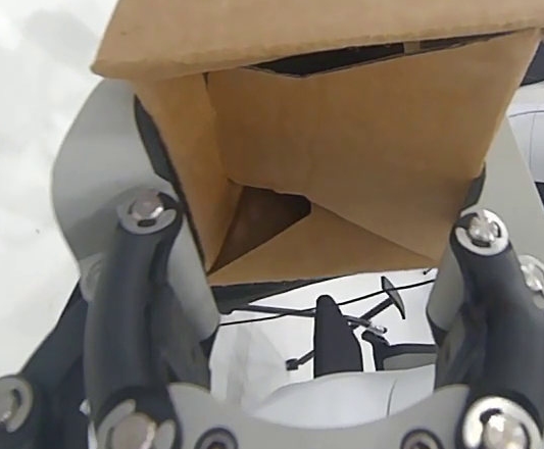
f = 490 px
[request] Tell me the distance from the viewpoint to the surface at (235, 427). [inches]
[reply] About 2.8 in.
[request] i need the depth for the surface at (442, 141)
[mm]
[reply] That's 104 mm.
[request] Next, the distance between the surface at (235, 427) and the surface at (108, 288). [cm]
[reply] approx 3.3 cm
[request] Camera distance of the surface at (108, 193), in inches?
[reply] The camera is 4.1 in from the surface at (108, 193).
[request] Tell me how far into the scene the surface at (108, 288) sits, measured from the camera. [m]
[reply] That's 0.089 m.
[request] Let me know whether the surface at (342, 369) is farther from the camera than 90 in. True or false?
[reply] False
